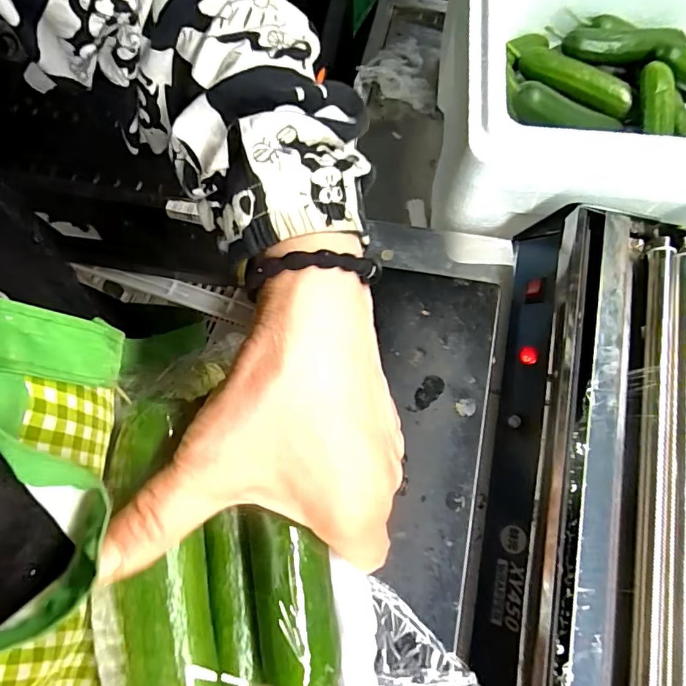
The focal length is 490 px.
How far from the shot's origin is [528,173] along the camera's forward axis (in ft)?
1.143

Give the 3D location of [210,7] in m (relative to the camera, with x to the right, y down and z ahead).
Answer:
(-0.053, -0.135, 0.196)

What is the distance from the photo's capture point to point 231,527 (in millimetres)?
213

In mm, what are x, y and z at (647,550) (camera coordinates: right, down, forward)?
(184, 125, 296)

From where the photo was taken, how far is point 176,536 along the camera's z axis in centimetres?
17.6

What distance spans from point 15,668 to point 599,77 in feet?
2.007

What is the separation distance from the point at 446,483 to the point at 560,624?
0.339ft

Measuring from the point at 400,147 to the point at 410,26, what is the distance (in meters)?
0.172

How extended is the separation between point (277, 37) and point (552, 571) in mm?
303

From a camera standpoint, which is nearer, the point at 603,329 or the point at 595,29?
the point at 603,329

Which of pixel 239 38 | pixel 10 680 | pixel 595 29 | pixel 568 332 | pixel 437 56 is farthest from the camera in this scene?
pixel 437 56

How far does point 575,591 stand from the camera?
273mm

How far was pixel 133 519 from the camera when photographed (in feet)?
0.563

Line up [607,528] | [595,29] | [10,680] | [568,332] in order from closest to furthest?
[10,680], [607,528], [568,332], [595,29]

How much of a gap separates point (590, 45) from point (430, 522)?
0.480m

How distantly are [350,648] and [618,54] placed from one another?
566mm

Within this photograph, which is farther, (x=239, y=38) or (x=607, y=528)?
(x=607, y=528)

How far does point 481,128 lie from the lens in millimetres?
341

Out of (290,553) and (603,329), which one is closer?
(290,553)

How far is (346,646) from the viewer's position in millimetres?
201

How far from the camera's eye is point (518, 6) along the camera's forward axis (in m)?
0.508

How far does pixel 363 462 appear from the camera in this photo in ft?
0.616

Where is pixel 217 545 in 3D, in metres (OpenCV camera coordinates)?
(-0.054, 0.087, 0.211)
